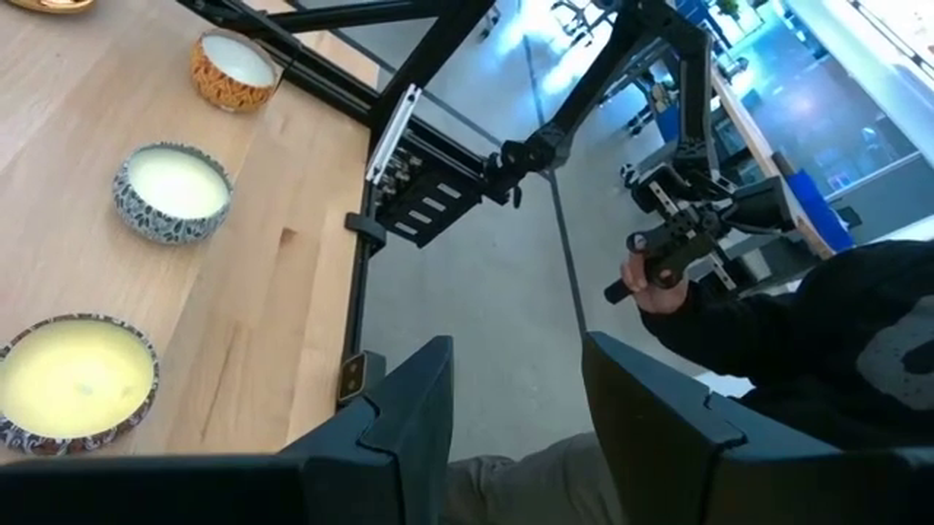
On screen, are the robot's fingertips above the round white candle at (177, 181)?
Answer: no
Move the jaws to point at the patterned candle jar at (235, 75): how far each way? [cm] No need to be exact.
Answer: left: 19 cm; up: 7 cm
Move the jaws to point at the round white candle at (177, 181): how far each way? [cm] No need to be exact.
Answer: left: 19 cm; up: 1 cm
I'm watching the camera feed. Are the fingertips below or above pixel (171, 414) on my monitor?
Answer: above
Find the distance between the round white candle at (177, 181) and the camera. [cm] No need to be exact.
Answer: 29 cm
